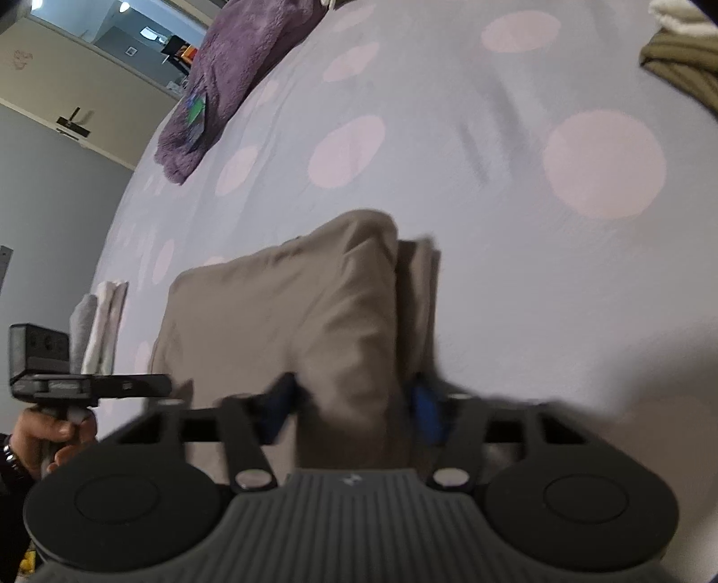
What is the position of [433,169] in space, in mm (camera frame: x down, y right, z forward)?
(-78, 46, 187)

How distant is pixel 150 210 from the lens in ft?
1.95

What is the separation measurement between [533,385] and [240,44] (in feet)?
2.01

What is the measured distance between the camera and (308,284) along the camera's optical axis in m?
0.17

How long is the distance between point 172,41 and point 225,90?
412.4cm

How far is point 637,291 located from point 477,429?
10.1 cm

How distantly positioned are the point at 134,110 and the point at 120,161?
0.45m

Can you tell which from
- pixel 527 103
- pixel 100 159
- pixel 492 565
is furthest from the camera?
pixel 100 159

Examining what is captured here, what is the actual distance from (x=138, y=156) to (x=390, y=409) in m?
2.32

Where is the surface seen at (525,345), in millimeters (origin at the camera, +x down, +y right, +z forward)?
(20, 72, 129)

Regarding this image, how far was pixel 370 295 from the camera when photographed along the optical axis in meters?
0.13

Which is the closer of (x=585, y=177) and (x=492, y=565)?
(x=492, y=565)

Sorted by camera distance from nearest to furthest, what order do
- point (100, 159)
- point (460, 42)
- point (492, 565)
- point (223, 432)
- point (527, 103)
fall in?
1. point (492, 565)
2. point (223, 432)
3. point (527, 103)
4. point (460, 42)
5. point (100, 159)

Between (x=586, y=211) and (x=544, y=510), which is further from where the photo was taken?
(x=586, y=211)

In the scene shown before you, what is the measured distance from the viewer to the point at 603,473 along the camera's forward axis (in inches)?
1.87

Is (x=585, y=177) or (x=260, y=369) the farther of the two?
(x=260, y=369)

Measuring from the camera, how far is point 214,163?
1.393 feet

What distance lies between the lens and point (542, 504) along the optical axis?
45mm

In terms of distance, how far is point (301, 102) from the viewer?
1.063 ft

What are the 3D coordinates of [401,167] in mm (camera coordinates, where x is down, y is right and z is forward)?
(-84, 29, 202)

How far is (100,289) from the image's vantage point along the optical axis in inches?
19.30

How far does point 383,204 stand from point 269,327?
101 mm

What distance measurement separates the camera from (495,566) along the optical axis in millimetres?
34
